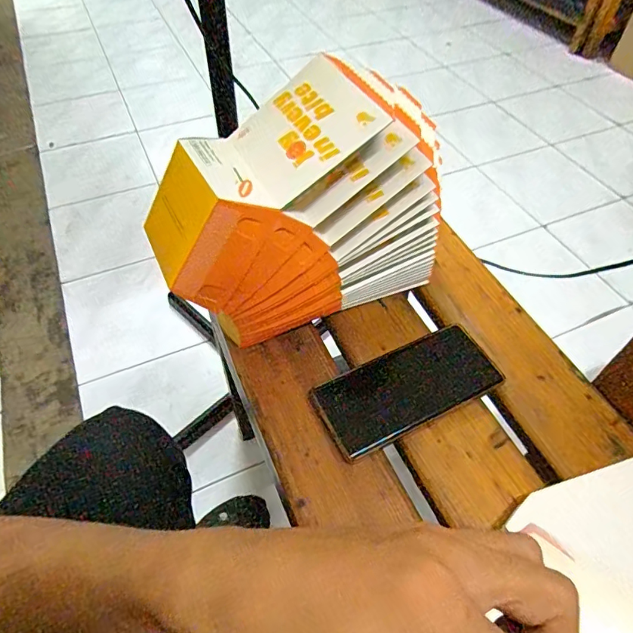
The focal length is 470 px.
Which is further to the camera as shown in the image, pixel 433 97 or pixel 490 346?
pixel 433 97

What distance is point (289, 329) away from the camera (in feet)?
1.51

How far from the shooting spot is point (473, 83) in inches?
77.61

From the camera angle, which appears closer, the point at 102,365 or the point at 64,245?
the point at 102,365

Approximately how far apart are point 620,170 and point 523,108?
0.51 metres

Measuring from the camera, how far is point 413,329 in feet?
1.64

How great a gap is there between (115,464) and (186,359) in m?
0.61

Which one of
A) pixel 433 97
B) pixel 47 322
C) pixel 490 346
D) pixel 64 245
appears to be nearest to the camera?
pixel 490 346

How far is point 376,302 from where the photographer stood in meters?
0.49

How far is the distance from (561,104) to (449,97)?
0.43 m

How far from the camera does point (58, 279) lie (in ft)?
3.76

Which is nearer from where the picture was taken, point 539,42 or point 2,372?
point 2,372

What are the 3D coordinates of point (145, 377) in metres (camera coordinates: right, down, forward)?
(-0.356, 0.128, 0.974)

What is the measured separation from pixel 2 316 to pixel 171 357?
1.326 ft

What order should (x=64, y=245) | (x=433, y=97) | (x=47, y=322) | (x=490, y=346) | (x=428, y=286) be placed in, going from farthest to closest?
(x=433, y=97)
(x=64, y=245)
(x=47, y=322)
(x=428, y=286)
(x=490, y=346)

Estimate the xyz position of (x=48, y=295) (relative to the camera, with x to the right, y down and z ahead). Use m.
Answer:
(-0.638, -0.050, 1.111)

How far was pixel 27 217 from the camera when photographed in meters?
1.24

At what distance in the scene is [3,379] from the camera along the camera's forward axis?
3.075 feet

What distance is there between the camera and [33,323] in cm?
104.1

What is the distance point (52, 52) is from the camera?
6.368 ft

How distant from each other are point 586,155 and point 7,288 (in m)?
1.72

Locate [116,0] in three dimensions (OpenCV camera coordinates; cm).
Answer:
(-89.1, -140.8, 207.8)

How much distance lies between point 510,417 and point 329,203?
24.4 cm
